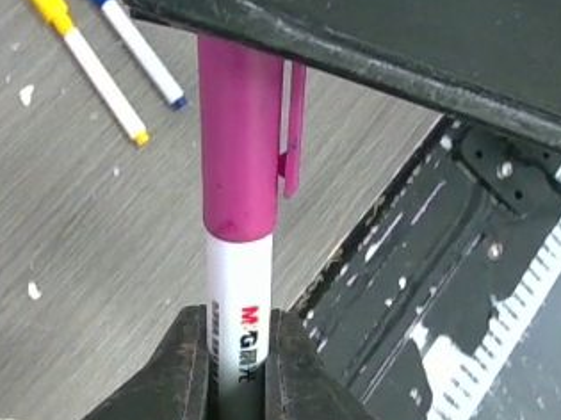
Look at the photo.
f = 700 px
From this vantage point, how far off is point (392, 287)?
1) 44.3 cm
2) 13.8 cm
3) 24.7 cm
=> 1)
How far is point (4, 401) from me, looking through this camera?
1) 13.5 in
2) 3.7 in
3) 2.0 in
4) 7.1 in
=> 1)
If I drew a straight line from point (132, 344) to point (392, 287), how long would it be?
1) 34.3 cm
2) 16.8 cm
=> 2)
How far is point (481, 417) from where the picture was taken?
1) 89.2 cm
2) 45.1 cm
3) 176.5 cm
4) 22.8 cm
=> 2)
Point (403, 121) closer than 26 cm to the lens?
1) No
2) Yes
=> 1)
